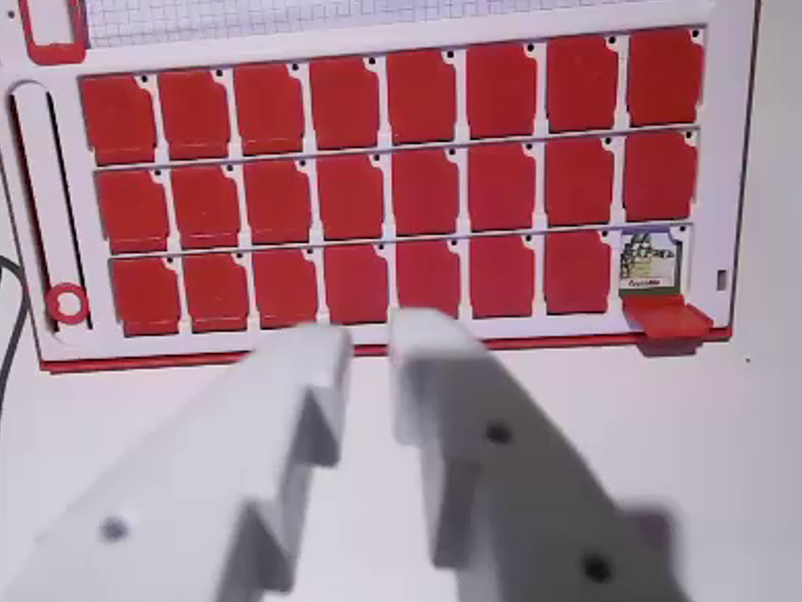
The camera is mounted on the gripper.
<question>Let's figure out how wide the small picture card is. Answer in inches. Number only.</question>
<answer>0.9</answer>
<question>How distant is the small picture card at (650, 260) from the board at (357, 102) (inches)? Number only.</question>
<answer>5.6</answer>
